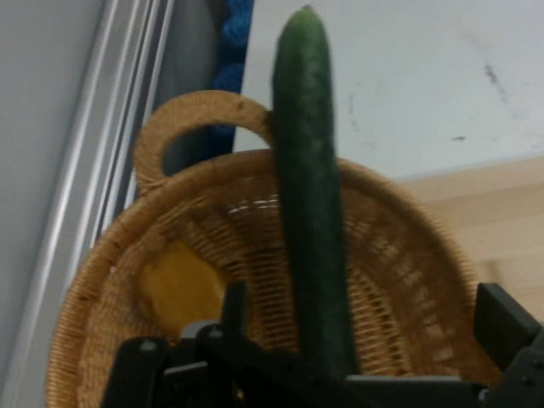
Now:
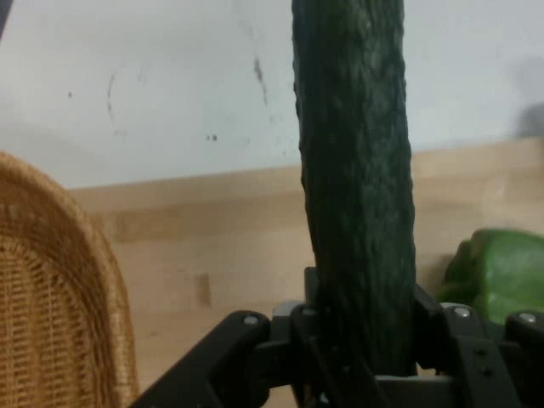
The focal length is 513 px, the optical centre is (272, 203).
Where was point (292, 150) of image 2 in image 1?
[541, 143]
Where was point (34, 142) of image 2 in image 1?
hidden
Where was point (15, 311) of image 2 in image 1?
hidden
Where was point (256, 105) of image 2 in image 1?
[496, 105]
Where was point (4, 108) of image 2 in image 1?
hidden
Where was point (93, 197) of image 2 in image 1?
hidden
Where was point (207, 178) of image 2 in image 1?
[471, 172]
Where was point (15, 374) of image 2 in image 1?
hidden
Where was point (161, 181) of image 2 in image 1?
[425, 179]
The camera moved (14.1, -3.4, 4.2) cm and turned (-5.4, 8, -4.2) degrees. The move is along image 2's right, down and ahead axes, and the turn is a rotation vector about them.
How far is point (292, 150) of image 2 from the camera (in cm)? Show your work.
Same point in image 1: (541, 143)
Lens distortion: small
With the camera's turn undone = (541, 143) rotated by (5.4, -8, 4.2) degrees = (463, 115)
Shift in x = 463 - 292 = 171 px
Pixels from centre = 463 - 272 = 191 px
Depth = (focal length × move right - pixels from centre × move ahead) / shift = (513 × 14.1 - 191 × 4.2) / 171 = (7233.3 - 802.2) / 171 = 6431.1 / 171 = 37.6 cm
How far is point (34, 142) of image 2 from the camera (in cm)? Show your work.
Same point in image 1: hidden, so can't triangulate
Depth by eye ≈ 39.6 cm
